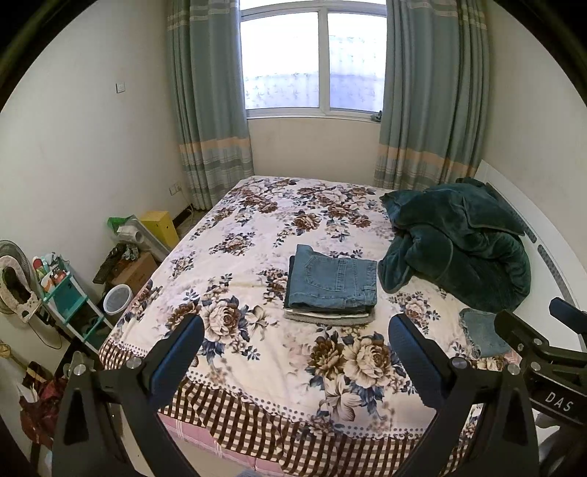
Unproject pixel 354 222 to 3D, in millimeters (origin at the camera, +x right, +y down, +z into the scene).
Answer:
(333, -157, 1257)

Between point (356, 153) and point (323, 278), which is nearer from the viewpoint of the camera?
point (323, 278)

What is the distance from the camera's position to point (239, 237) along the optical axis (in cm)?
115.6

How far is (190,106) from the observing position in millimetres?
1571

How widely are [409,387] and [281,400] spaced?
0.414 meters

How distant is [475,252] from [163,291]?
142.6 centimetres

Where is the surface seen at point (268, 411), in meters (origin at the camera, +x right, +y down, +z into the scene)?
(-0.081, 0.476, 0.541)

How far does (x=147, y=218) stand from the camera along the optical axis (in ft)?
5.393

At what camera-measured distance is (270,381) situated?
24.36 inches

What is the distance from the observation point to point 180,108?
1584mm

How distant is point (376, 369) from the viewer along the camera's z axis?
64.2 centimetres

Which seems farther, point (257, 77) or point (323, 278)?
point (257, 77)

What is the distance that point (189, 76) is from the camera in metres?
1.391

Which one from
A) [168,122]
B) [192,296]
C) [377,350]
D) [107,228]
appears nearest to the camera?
[377,350]

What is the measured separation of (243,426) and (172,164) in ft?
7.203

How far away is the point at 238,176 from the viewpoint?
193.8 centimetres

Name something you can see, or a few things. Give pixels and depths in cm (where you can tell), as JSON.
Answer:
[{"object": "dark green plush blanket", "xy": [462, 246], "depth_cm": 79.3}, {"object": "flowered bed", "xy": [257, 239], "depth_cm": 114.4}, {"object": "teal shelf", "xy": [70, 297]}, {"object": "white bin", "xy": [117, 299], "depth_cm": 116.0}]

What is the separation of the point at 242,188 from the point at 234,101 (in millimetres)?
782
